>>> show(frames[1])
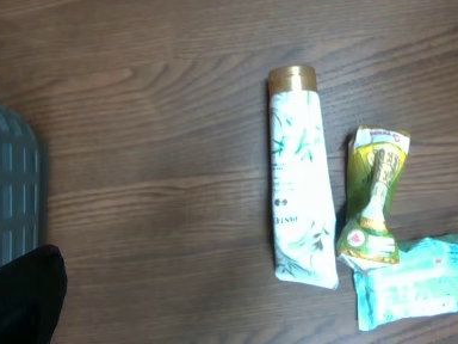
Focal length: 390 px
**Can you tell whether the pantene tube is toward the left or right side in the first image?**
Right.

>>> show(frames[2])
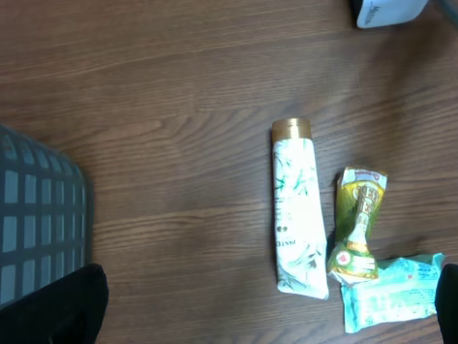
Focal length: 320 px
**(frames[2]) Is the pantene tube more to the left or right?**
Right.

